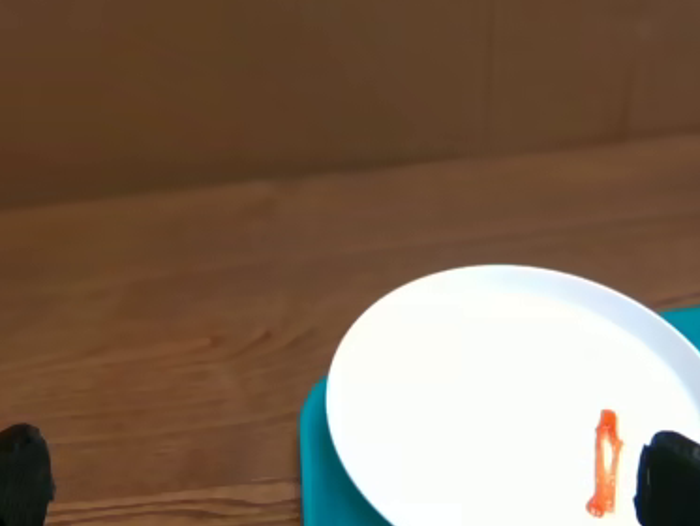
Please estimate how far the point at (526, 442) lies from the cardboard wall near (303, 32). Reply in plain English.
A string stretched from the point at (526, 442) to the cardboard wall near (303, 32) would measure 15.8 in.
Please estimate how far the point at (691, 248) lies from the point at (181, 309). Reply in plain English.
A string stretched from the point at (691, 248) to the point at (181, 309) would measure 14.5 in.
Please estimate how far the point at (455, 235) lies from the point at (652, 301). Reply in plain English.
A string stretched from the point at (455, 235) to the point at (652, 301) would measure 5.9 in.
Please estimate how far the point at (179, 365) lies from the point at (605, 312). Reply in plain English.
A string stretched from the point at (179, 365) to the point at (605, 312) would measure 10.0 in.
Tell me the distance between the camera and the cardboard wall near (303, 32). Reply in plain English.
The cardboard wall near (303, 32) lies at roughly 21.2 in from the camera.
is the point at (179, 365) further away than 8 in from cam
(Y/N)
Y
